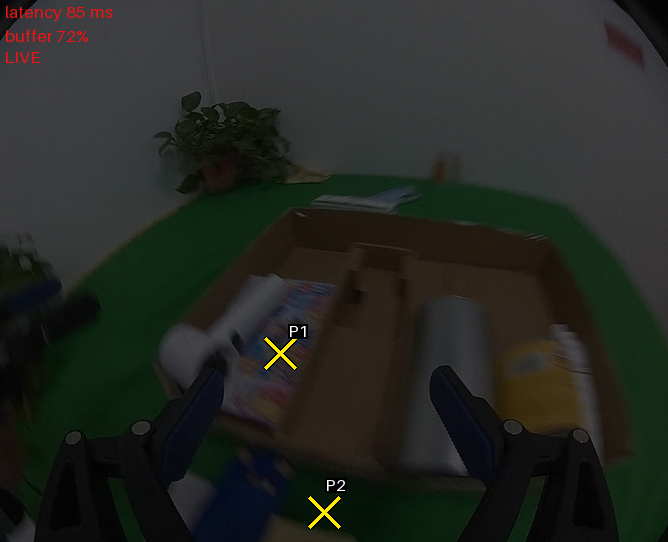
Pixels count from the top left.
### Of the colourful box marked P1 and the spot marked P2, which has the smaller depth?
spot marked P2

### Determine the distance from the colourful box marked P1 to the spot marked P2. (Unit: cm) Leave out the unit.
14.6

